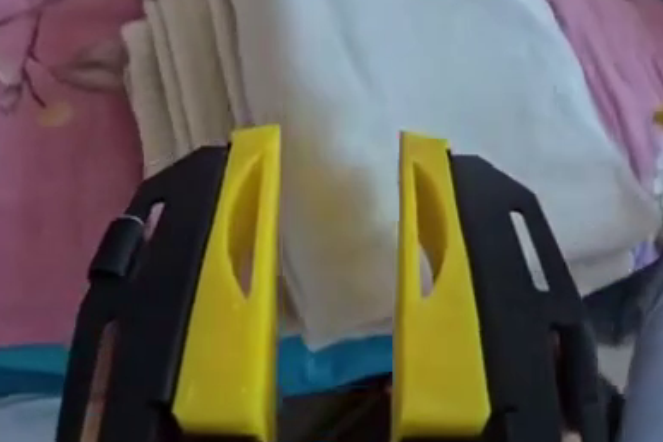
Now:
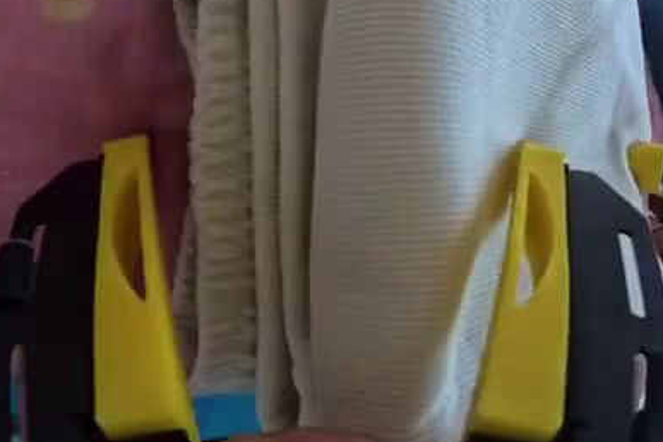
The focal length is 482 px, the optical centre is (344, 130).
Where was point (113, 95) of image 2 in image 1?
[95, 160]
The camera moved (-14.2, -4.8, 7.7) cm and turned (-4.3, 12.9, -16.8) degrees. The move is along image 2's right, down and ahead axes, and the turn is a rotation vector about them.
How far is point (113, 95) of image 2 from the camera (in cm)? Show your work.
In image 1: (95, 160)
Lens distortion: too large to triangulate
Depth ~ 19.6 cm
